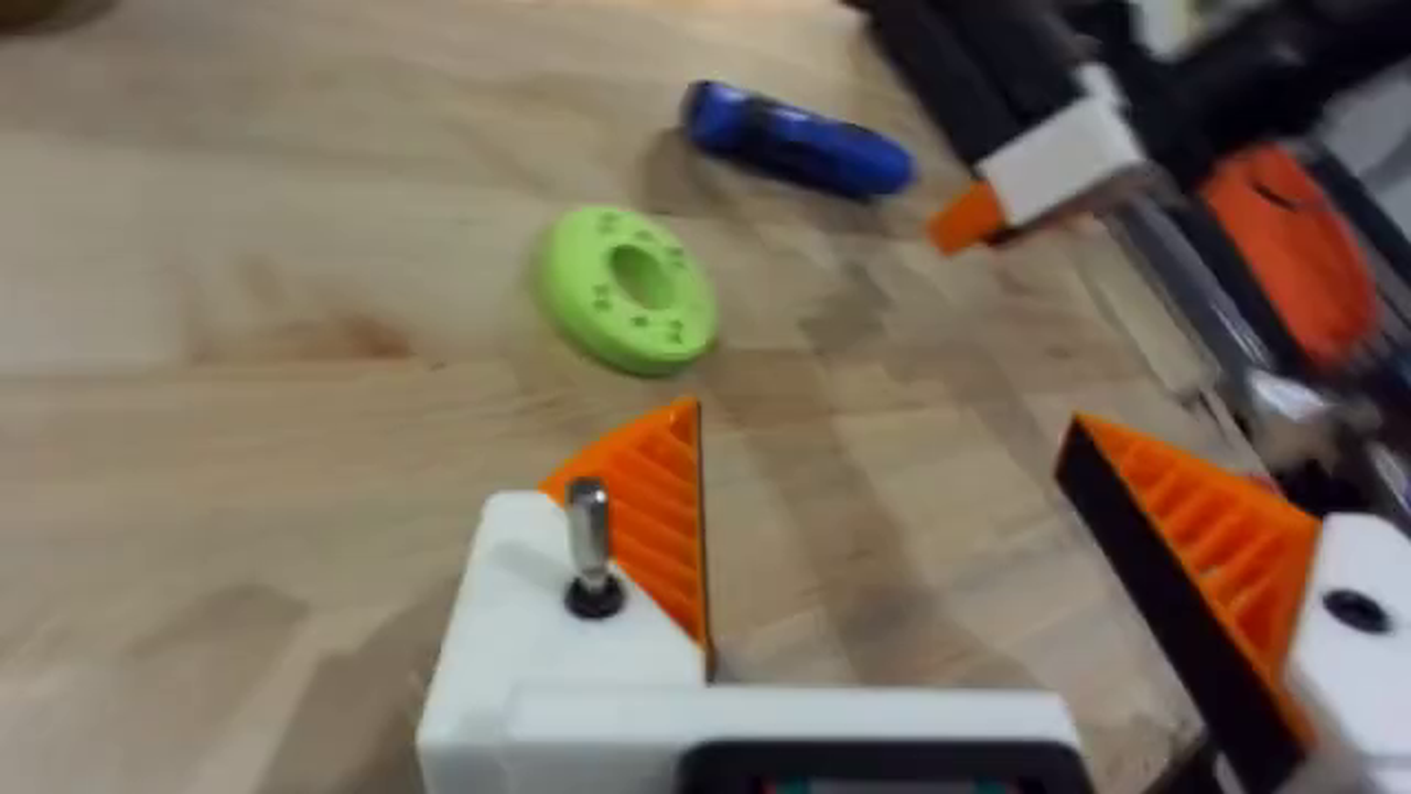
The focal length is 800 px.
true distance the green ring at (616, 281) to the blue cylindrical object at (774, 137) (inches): 7.4
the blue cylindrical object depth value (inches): 20.4
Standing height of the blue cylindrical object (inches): 1.6
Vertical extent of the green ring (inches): 0.9
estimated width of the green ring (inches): 3.5
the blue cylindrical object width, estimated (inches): 1.8
